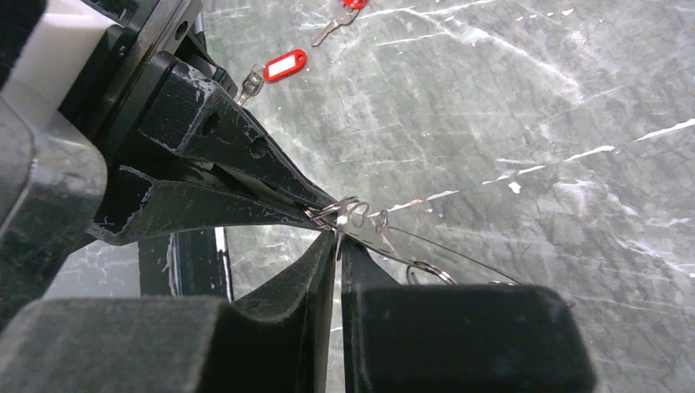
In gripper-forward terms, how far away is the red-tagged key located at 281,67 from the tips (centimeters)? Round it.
23 cm from the fingertips.
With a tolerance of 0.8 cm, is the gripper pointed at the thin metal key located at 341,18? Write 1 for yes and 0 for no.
0
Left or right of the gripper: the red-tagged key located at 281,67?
left
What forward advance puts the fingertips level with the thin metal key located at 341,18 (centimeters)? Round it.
Estimated 25 cm.
